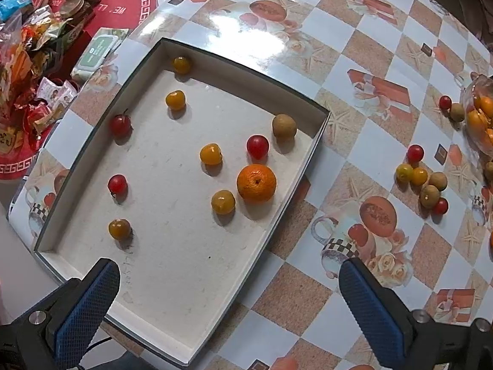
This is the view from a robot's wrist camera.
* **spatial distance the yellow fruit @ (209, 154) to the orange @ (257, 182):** 5 centimetres
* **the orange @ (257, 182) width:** 4 centimetres
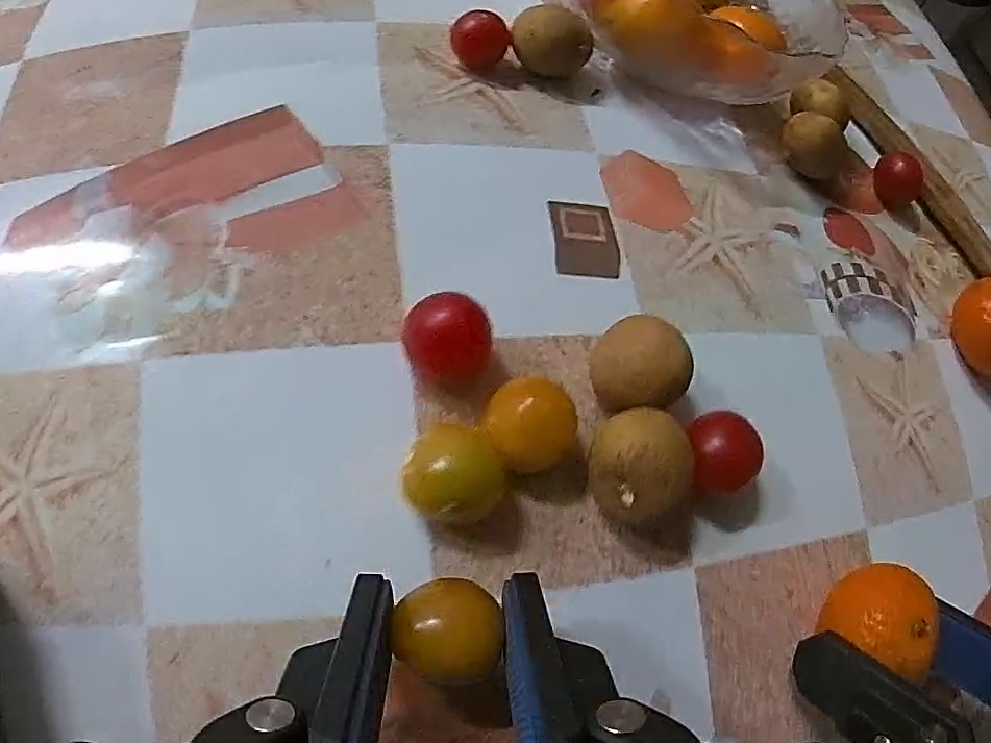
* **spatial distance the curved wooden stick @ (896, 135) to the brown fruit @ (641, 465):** 23 centimetres
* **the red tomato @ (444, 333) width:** 2 centimetres
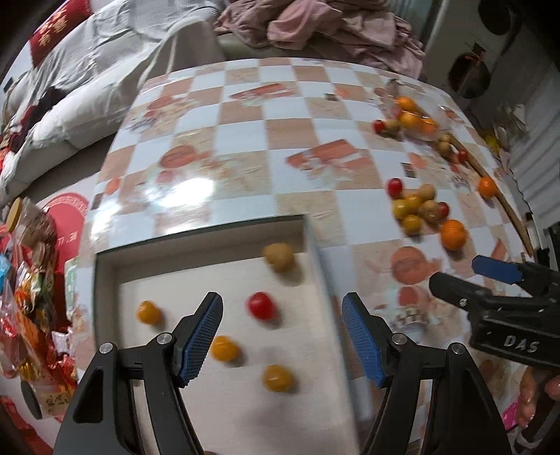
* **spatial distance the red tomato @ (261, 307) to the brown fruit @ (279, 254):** 4 centimetres
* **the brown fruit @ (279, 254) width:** 2 centimetres
